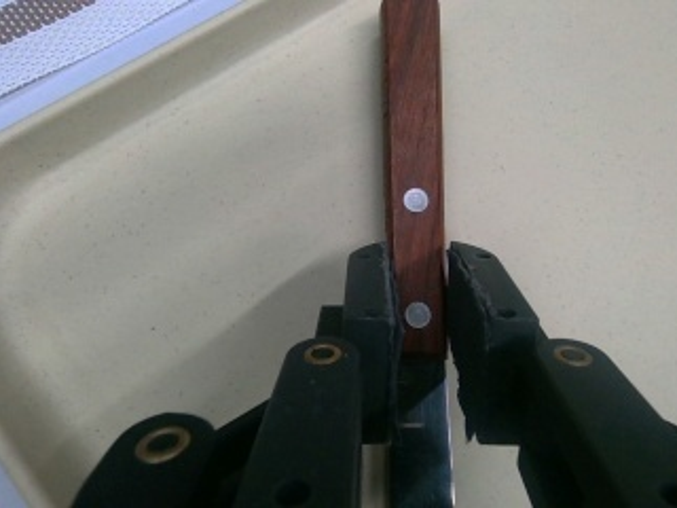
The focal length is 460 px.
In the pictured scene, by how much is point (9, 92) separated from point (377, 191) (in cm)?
9.9

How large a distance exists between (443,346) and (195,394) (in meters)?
0.057

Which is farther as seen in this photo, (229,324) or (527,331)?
(229,324)

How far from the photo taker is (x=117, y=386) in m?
0.106

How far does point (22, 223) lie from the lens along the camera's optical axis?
114 millimetres

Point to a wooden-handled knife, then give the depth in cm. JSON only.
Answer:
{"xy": [413, 159], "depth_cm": 9.5}

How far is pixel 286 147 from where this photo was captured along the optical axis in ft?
0.408

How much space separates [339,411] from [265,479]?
0.49 inches

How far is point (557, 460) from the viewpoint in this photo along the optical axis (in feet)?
0.195

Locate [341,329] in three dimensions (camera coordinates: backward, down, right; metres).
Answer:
(-0.082, 0.013, 0.001)

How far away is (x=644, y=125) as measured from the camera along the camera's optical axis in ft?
0.441

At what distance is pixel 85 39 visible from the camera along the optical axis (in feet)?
0.436

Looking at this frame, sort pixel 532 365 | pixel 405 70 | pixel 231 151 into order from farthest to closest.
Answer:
pixel 231 151, pixel 405 70, pixel 532 365

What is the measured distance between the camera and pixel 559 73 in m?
0.138

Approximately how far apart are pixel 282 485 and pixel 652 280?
11.9cm

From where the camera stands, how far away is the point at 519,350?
7.0 cm

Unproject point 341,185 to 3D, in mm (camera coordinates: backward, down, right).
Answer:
(-122, -18, 1)

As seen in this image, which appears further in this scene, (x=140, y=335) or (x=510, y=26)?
(x=510, y=26)
